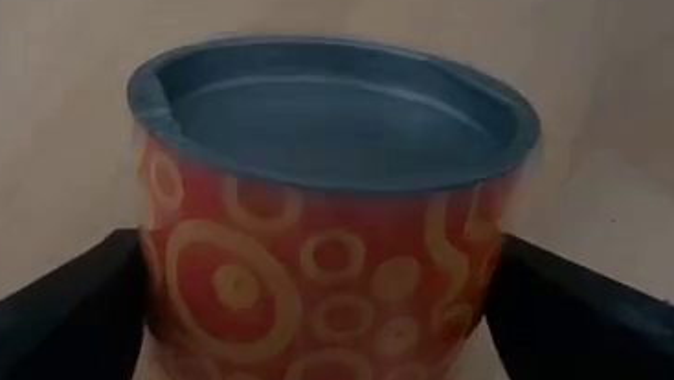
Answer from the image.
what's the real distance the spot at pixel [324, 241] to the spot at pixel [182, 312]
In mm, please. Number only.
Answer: 27
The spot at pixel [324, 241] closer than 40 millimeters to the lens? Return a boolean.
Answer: false
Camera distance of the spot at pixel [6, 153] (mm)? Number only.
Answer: 169
